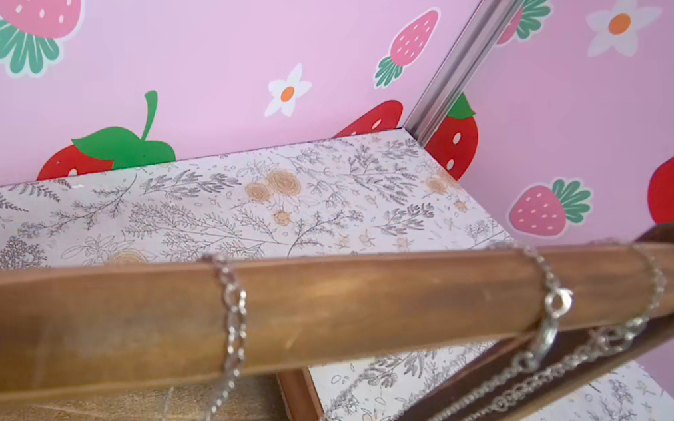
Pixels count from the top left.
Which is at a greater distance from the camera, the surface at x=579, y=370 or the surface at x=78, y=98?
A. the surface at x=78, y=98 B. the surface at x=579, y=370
A
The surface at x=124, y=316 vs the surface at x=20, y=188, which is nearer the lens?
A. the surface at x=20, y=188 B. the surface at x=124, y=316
B
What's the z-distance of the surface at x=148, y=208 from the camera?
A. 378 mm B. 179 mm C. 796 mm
A
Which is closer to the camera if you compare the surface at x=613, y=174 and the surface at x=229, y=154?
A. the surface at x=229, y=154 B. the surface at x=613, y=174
A
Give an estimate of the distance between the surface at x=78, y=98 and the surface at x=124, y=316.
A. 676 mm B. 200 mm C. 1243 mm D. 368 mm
D
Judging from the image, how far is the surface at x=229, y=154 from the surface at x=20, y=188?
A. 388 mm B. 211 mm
B
